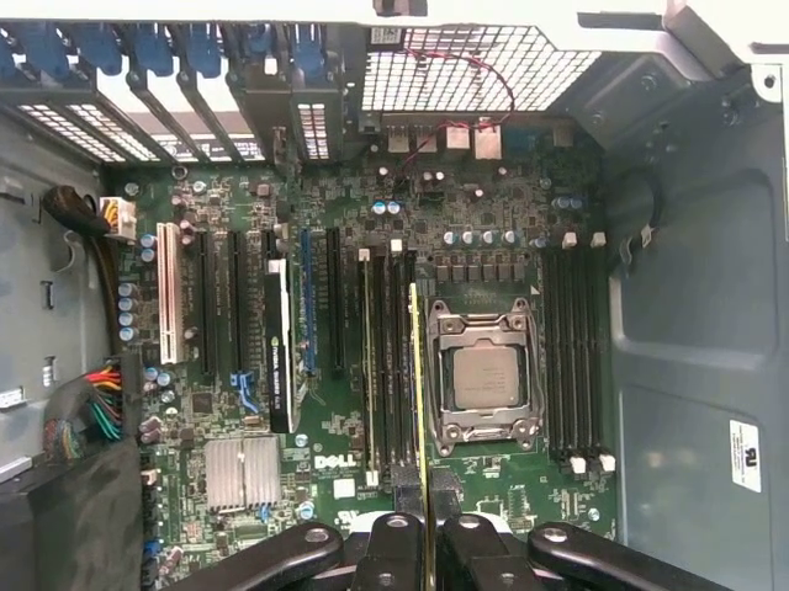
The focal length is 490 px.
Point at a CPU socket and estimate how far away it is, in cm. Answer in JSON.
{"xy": [486, 399], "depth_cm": 31.9}
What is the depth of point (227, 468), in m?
0.298
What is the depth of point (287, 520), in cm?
31.3
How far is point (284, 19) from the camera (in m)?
0.167
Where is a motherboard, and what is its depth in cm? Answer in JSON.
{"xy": [266, 276], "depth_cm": 24.7}
